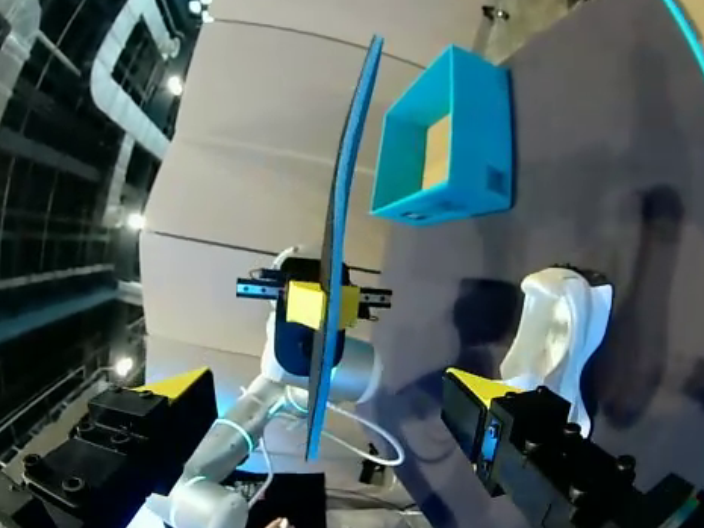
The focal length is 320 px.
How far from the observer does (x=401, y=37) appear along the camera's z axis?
1700mm

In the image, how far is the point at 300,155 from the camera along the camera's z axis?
1.897 m

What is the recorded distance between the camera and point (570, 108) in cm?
36.8

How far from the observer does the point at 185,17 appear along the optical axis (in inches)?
156.75

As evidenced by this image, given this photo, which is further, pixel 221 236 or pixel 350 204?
pixel 350 204

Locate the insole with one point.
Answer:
(339, 235)

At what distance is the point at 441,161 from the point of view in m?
0.765

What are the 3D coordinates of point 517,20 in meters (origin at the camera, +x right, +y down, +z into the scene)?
(1.101, -1.549, 1.396)

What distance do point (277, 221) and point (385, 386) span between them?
1201 mm

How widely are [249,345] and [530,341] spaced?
75.09 inches

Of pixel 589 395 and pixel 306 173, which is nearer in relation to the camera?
pixel 589 395

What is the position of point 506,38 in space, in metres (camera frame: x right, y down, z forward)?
(1.051, -1.468, 1.530)

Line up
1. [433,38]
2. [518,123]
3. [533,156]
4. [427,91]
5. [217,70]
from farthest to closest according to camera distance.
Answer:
[433,38] → [217,70] → [427,91] → [518,123] → [533,156]

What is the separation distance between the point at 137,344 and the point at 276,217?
237.63 inches

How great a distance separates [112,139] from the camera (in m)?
4.244

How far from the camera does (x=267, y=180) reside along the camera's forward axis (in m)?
1.802

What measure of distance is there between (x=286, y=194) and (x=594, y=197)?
5.526 ft

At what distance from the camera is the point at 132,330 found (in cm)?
562.1
